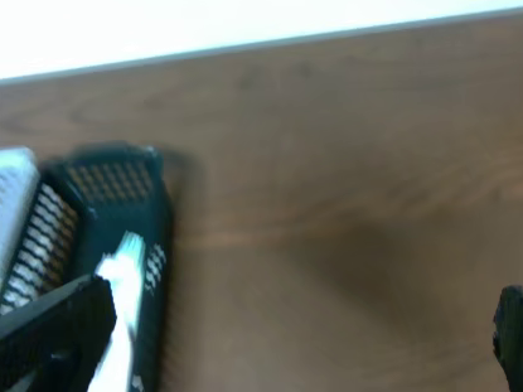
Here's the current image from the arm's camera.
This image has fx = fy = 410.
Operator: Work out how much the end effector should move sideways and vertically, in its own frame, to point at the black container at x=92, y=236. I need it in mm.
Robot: left: 231mm, down: 187mm
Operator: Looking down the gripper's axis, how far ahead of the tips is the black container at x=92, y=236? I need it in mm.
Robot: 299mm
